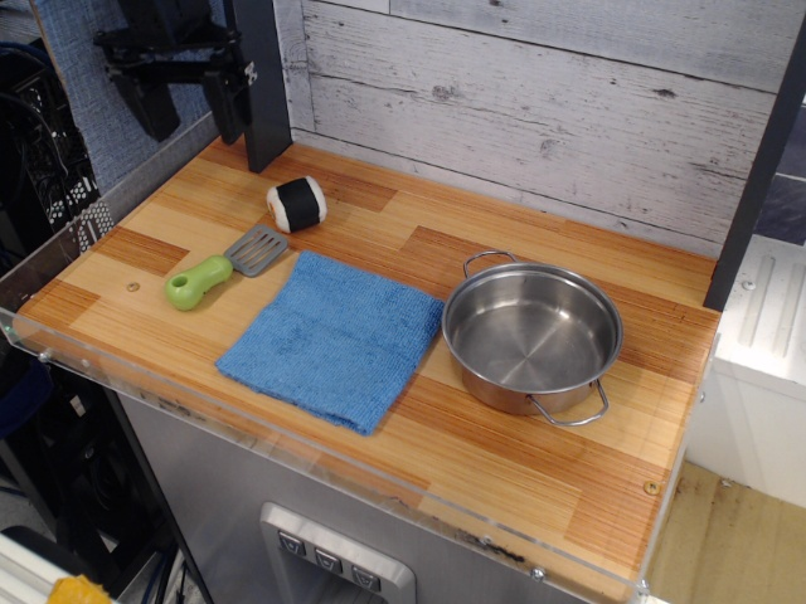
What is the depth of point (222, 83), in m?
0.441
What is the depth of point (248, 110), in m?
0.478
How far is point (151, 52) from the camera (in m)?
0.441
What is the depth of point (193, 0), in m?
0.447
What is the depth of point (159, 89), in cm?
48.7
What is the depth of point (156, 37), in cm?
43.5
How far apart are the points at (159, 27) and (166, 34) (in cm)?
0.5
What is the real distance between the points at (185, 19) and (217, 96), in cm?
4.7
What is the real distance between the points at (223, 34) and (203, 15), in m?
0.033
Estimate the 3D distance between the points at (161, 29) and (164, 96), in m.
0.068
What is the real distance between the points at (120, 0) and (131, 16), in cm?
1.0
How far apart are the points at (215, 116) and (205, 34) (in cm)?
4.7
